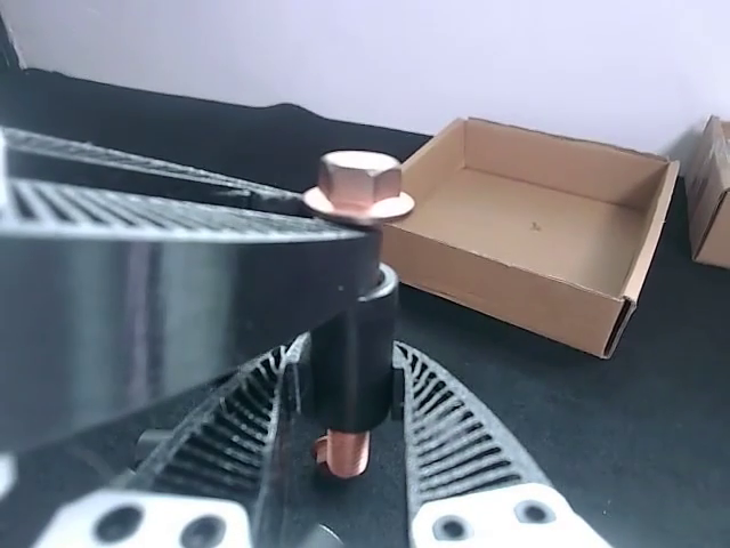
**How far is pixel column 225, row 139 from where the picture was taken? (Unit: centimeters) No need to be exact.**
Its depth is about 48 centimeters.

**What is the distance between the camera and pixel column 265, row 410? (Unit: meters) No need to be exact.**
Somewhere near 0.10 meters.

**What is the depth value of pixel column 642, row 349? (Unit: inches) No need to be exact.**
Looks like 11 inches.

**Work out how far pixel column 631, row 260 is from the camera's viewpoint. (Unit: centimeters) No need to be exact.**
Estimated at 32 centimeters.

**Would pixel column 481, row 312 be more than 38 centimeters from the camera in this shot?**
No

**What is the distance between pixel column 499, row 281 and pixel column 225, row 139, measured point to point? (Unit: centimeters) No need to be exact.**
Approximately 32 centimeters.

